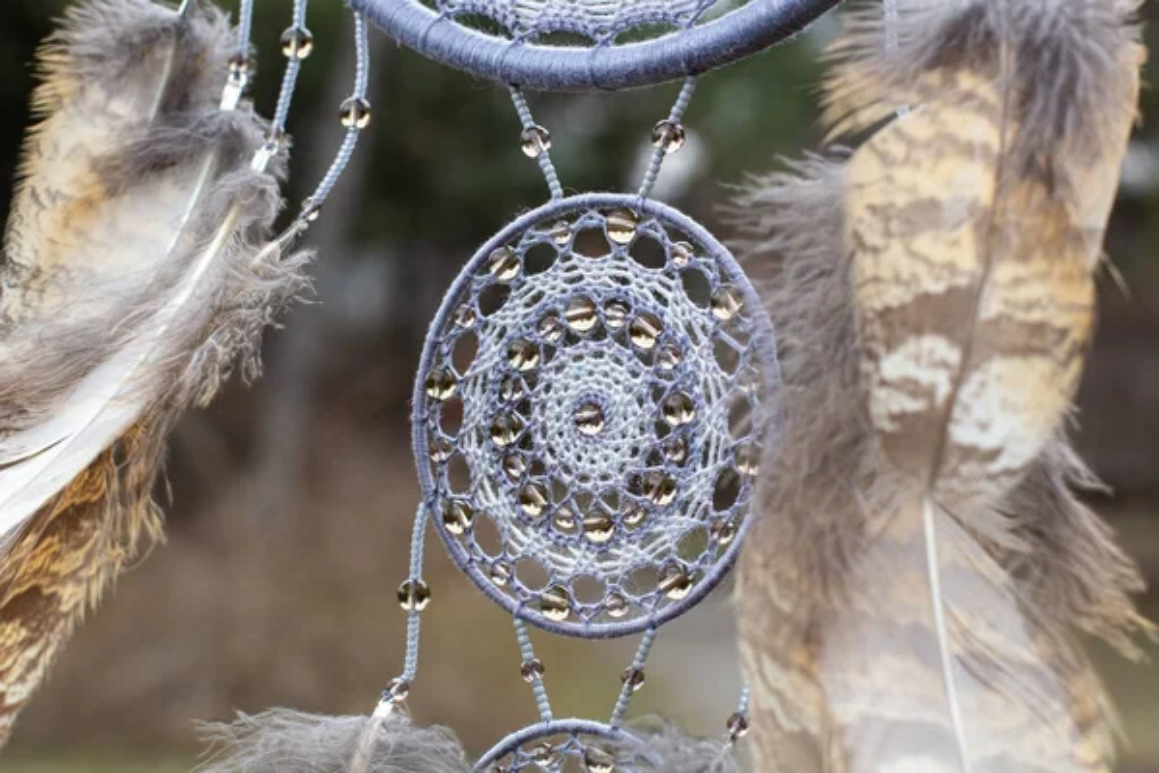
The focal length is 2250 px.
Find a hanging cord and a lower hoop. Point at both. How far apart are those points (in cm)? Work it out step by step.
Hanging cord: pixel (414, 609), depth ≈ 46.7 cm
Lower hoop: pixel (595, 414), depth ≈ 44.2 cm
Gap across the image ≈ 5.5 cm
Depth gap = 46.7 - 44.2 = 2.5 cm
Distance = sqrt(gap across the image^2 + depth gap^2) = sqrt(5.5^2 + 2.5^2) = 6.0 cm
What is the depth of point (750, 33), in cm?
41.2
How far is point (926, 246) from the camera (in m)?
0.357
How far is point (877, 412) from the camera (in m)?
0.359
